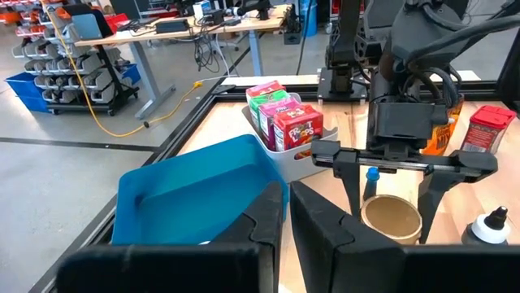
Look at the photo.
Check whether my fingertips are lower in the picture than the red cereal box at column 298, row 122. yes
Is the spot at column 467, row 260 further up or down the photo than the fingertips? down
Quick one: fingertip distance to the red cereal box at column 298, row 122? approx 0.323 metres
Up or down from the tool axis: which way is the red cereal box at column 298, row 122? down
